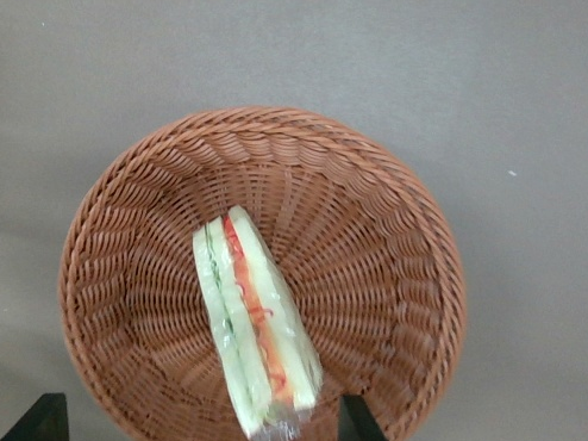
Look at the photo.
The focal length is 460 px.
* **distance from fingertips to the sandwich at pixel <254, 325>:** 128mm
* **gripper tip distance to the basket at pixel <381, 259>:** 228mm
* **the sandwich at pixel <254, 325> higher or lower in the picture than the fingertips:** higher
